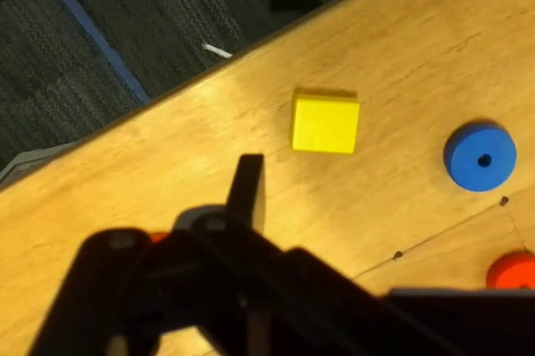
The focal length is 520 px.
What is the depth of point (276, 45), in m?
0.259
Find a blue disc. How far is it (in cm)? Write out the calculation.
Pixel: (479, 154)
Edges: (444, 157), (516, 157)
Span in the image = 516 − 444 = 72 px
True span ≈ 3.8 cm
Distance = focal length × true span ÷ span in the image = 520 × 3.8 ÷ 72 = 27.4 cm
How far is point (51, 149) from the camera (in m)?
1.132
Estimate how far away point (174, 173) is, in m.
0.274
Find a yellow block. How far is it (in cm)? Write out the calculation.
Pixel: (323, 120)
Edges: (292, 121), (356, 125)
Span in the image = √((356 − 292)² + (125 − 121)²) = 64 px
True span ≈ 3.2 cm
Distance = focal length × true span ÷ span in the image = 520 × 3.2 ÷ 64 = 26.0 cm
